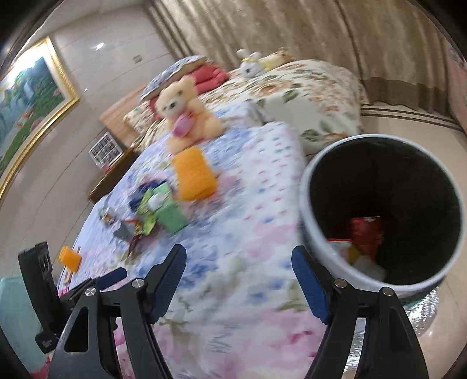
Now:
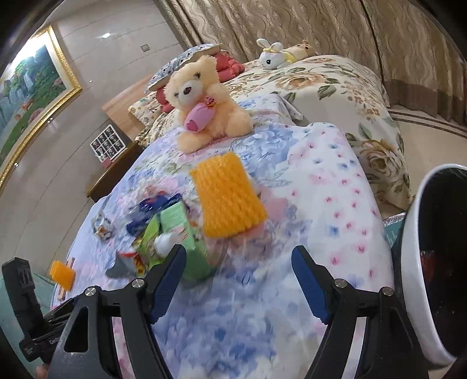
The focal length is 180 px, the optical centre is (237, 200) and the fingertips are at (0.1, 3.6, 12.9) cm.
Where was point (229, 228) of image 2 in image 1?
[193, 192]
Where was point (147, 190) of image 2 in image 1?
[144, 179]
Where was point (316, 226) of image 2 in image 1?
[250, 189]
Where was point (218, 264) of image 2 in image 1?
[189, 220]
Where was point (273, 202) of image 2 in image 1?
[227, 178]
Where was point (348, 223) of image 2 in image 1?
[272, 185]
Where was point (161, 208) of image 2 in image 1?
[153, 187]
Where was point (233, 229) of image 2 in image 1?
[195, 192]
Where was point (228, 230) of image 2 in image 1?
[192, 193]
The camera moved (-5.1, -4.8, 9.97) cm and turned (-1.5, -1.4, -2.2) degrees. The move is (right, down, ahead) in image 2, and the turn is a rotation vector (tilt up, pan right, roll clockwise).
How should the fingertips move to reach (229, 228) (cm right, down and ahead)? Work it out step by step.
In image 1: (193, 192)
Lens distortion: small
Without the rotation = (193, 192) rotated by (1.5, 1.4, 2.2) degrees = (198, 186)
Shift in y = 186 - 228 = -42 px
Pixels from centre = 186 - 200 = -14 px
Depth = (focal length · move down - pixels from centre · move ahead) / shift = (180 · (-4.8) - (-14) · 9.97) / (-42) = (-864 - (-139.58)) / (-42) = -724.42 / (-42) = 17.2 cm
Right of the camera = (x - centre x) · depth / focal length = (229 - 237) · 17.2 / 180 = -0.8 cm
Down from the camera = (y - centre y) · depth / focal length = (228 - 200) · 17.2 / 180 = 2.7 cm
From the fingertips = (right, down, depth) - fingertips = (-0.8, 2.7, 17.2) - (0.1, 3.6, 12.9) = (-0.9, -0.9, 4.3) cm
Would the fingertips close on that exact spot? no
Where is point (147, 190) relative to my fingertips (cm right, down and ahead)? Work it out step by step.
In image 1: (144, 179)
Lens distortion: too large to triangulate
Depth by eye ≈ 27.2 cm
Right of the camera ≈ -14.8 cm
Down from the camera ≈ -1.6 cm
From the fingertips = (right, down, depth) - fingertips = (-14.8, -1.6, 27.2) - (0.1, 3.6, 12.9) = (-14.9, -5.2, 14.3) cm
Would the fingertips close on that exact spot? no
